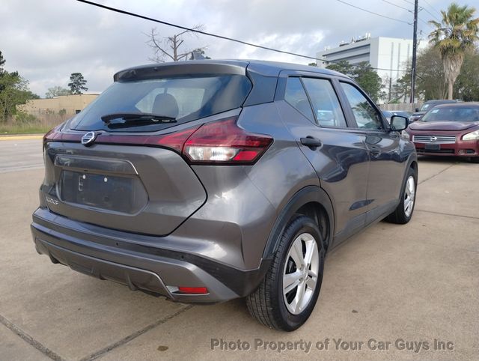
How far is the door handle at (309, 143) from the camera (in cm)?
215.0
